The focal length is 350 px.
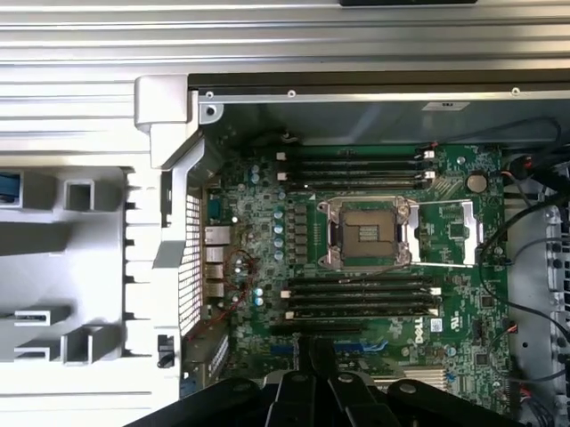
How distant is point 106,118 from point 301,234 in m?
0.250

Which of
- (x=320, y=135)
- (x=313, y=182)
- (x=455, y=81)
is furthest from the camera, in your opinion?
(x=313, y=182)

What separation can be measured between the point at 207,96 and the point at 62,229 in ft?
0.858

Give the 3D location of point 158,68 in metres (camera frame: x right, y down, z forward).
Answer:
(-0.139, -0.165, 0.386)

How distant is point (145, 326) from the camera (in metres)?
0.373

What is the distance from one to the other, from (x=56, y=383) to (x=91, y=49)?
36.7 centimetres

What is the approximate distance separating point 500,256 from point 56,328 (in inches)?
18.48

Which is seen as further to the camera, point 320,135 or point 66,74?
point 66,74

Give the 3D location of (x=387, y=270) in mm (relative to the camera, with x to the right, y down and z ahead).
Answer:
(105, 54, 354)

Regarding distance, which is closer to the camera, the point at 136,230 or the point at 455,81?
the point at 455,81

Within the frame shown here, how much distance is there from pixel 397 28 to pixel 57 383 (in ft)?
1.764

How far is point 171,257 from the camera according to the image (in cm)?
21.5

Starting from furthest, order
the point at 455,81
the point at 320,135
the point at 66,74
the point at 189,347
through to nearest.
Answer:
the point at 66,74 → the point at 320,135 → the point at 189,347 → the point at 455,81

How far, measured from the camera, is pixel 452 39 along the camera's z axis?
1.274 feet

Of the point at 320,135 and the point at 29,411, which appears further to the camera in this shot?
the point at 29,411

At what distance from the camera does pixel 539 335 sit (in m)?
0.368

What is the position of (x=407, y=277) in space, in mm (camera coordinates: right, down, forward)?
(124, 61, 354)

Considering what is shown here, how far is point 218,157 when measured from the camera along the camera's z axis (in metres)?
0.289

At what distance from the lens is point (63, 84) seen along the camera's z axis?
1.265 feet

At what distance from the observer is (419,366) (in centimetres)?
35.4

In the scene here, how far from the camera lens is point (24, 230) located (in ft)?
1.029

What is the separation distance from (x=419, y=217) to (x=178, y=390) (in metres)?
0.271

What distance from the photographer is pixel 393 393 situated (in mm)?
100
